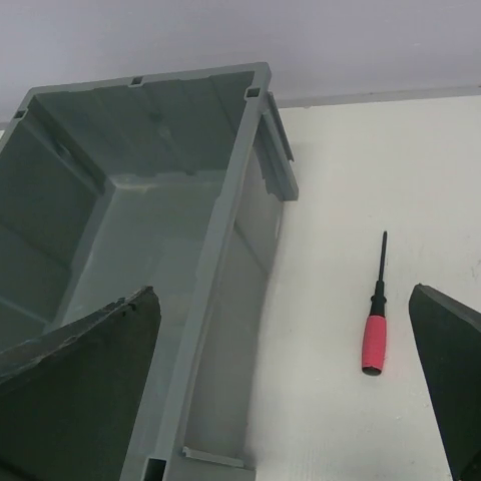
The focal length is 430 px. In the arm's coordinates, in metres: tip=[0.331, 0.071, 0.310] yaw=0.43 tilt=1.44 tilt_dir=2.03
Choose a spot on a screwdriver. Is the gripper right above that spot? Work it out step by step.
Screwdriver: at (375, 323)
Spot straight below the gripper: (360, 430)
Error right in the picture ≈ 0.025 m
Error up in the picture ≈ 0.094 m
Picture right, in the arm's axes = (cos(yaw), sin(yaw)) = (cos(0.43), sin(0.43)) = (0.909, 0.417)
Picture up, in the arm's axes = (-sin(yaw), cos(yaw)) = (-0.417, 0.909)
Move = error right × picture right + error up × picture up = 0.025 × (0.909, 0.417) + 0.094 × (-0.417, 0.909) = (-0.016, 0.096) m
New position = tip + move = (0.331, 0.071) + (-0.016, 0.096) = (0.315, 0.167) m
Length of the move = √((-0.016)² + 0.096²) = 0.097 m
Lined up (within 0.02 m)? 0.097 ≥ 0.02, so no
